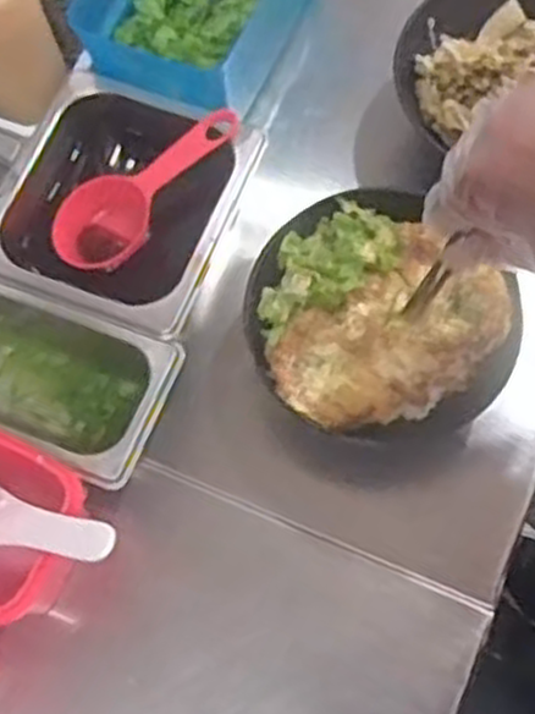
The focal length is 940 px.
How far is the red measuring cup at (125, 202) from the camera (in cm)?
67.8
